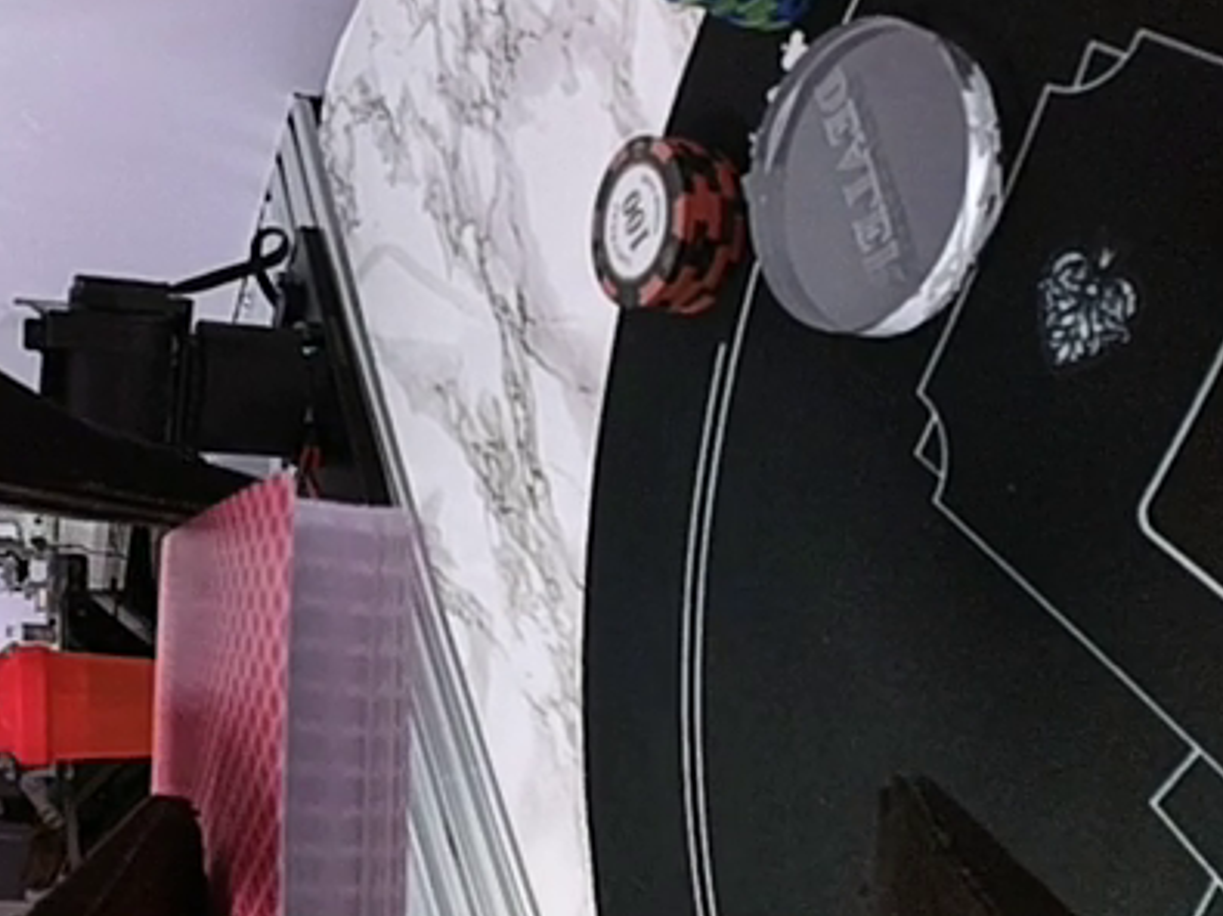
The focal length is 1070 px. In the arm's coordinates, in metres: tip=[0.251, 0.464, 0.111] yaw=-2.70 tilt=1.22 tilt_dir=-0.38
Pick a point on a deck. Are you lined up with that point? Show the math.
Deck: at (292, 784)
Where the gripper would land if lowered straight down: (541, 852)
Error right in the image ≈ -0.003 m
Error up in the image ≈ 0.007 m
Image right, in the arm's axes = (cos(yaw), sin(yaw)) = (cos(-2.70), sin(-2.70)) = (-0.904, -0.427)
Image up, in the arm's axes = (-sin(yaw), cos(yaw)) = (0.427, -0.904)
Move = error right * image right + error up * image up = -0.003 * (-0.904, -0.427) + 0.007 * (0.427, -0.904) = (0.006, -0.005) m
Target = tip + move = (0.251, 0.464) + (0.006, -0.005) = (0.257, 0.459) m
Distance to move = sqrt(0.006^2 + (-0.005)^2) = 0.008 m
Lined up (within 0.02 m)? 0.008 < 0.02, so yes
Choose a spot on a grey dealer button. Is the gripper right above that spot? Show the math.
Grey dealer button: at (880, 174)
Where the gripper would land if lowered straight down: (541, 852)
Error right in the image ≈ -0.028 m (as if seen from straight overhead; perspective puts the point's pixel right of the landing spot)
Error up in the image ≈ 0.100 m
Image right, in the arm's axes = (cos(yaw), sin(yaw)) = (cos(-2.70), sin(-2.70)) = (-0.904, -0.427)
Image up, in the arm's axes = (-sin(yaw), cos(yaw)) = (0.427, -0.904)
Move = error right * image right + error up * image up = -0.028 * (-0.904, -0.427) + 0.100 * (0.427, -0.904) = (0.068, -0.078) m
Target = tip + move = (0.251, 0.464) + (0.068, -0.078) = (0.319, 0.386) m
Distance to move = sqrt(0.068^2 + (-0.078)^2) = 0.103 m
Lined up (within 0.02 m)? 0.103 >= 0.02, so no
